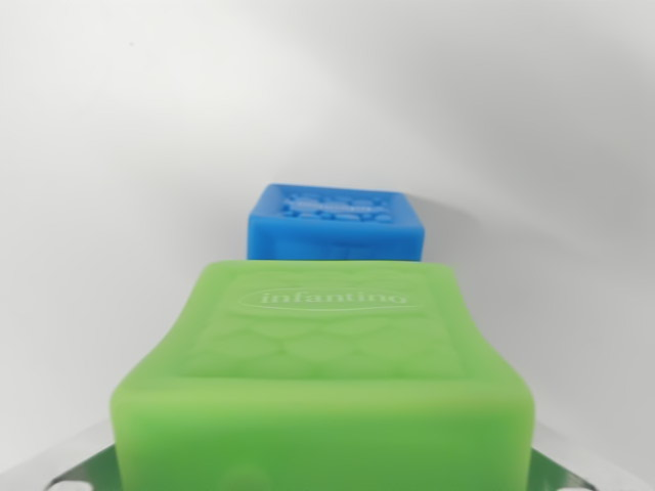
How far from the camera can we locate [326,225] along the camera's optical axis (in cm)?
15.6

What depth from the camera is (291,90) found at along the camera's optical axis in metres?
0.192

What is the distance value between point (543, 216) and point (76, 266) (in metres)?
0.188

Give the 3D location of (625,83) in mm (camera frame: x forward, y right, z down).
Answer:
(190, 105, -60)

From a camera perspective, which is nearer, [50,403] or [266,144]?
[266,144]

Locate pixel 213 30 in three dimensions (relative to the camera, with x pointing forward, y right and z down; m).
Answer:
(0.187, -0.044, -0.078)

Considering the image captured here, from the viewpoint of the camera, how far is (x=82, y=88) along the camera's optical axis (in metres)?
0.193

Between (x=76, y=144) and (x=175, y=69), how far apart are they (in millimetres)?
49

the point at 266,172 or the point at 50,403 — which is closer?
the point at 266,172

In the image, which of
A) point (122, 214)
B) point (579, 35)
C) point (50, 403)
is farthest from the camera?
point (50, 403)

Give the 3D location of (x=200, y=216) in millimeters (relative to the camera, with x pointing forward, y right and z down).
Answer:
(206, -54, -12)

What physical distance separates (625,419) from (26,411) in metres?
0.264

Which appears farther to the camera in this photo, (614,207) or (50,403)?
(50,403)

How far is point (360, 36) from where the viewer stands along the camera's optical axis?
0.187m

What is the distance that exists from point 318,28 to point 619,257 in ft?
0.481

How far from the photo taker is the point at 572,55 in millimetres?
187

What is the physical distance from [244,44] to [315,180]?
55 millimetres

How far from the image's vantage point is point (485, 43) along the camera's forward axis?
0.187 meters

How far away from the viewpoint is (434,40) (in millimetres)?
187

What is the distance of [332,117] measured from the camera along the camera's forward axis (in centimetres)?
19.5

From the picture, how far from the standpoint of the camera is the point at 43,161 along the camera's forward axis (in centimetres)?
20.0

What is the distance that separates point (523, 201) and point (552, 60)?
5.2 centimetres

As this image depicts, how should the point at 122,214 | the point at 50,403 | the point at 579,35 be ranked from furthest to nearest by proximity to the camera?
the point at 50,403 → the point at 122,214 → the point at 579,35
